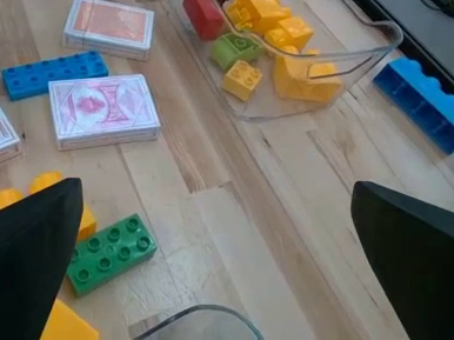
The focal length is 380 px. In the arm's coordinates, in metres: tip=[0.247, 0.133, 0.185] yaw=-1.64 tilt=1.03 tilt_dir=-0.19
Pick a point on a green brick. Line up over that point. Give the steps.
Green brick: at (121, 246)
Where the gripper would land: (140, 329)
Offset right in the image: about -0.020 m
Offset up in the image: about 0.050 m
Image right, in the arm's axes = (cos(yaw), sin(yaw)) = (cos(-1.64), sin(-1.64)) = (-0.069, -0.998)
Image up, in the arm's axes = (-sin(yaw), cos(yaw)) = (0.998, -0.069)
Move = offset right * image right + offset up * image up = -0.020 * (-0.069, -0.998) + 0.050 * (0.998, -0.069) = (0.051, 0.017) m
Target = tip + move = (0.247, 0.133) + (0.051, 0.017) = (0.298, 0.150) m
Distance to move = sqrt(0.051^2 + 0.017^2) = 0.054 m
Lined up before the move (within 0.02 m)? 0.054 >= 0.02, so no
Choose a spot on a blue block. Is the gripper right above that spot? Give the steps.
Blue block: at (451, 126)
Where the gripper would land: (140, 329)
Offset right in the image: about 0.340 m
Offset up in the image: about 0.219 m
Image right, in the arm's axes = (cos(yaw), sin(yaw)) = (cos(-1.64), sin(-1.64)) = (-0.069, -0.998)
Image up, in the arm's axes = (-sin(yaw), cos(yaw)) = (0.998, -0.069)
Move = offset right * image right + offset up * image up = 0.340 * (-0.069, -0.998) + 0.219 * (0.998, -0.069) = (0.195, -0.354) m
Target = tip + move = (0.247, 0.133) + (0.195, -0.354) = (0.442, -0.221) m
Distance to move = sqrt(0.195^2 + (-0.354)^2) = 0.404 m
Lined up (within 0.02 m)? 0.404 >= 0.02, so no
